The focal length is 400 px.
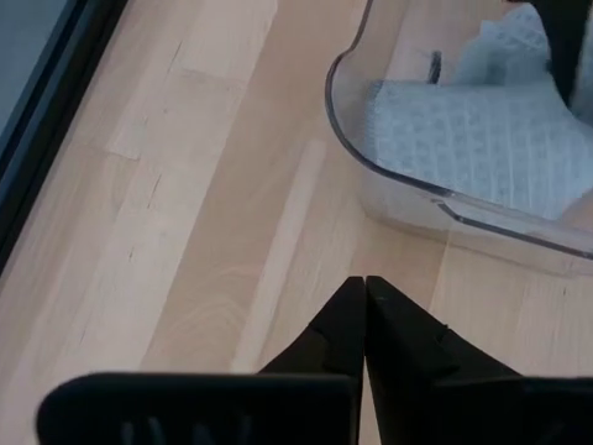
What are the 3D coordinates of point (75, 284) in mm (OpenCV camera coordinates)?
(-126, 36, 238)

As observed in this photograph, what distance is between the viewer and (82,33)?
0.25 m

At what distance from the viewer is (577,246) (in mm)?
210

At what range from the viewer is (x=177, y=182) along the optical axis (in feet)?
0.80

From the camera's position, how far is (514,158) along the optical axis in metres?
0.17

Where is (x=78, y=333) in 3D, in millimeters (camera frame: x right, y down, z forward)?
(-121, 62, 232)

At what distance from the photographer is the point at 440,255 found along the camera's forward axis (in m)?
0.22

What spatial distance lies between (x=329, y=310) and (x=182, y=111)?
0.684 feet

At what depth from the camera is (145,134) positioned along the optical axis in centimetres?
25.3

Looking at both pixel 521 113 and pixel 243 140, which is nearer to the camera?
pixel 521 113

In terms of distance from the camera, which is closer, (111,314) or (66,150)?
(111,314)

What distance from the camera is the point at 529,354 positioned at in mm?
202

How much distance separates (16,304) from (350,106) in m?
0.23

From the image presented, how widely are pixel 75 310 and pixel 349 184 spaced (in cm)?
17.1

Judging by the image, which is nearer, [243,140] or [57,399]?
[57,399]

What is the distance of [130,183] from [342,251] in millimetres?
133

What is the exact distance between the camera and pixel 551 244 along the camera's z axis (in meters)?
0.21

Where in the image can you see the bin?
(472, 221)
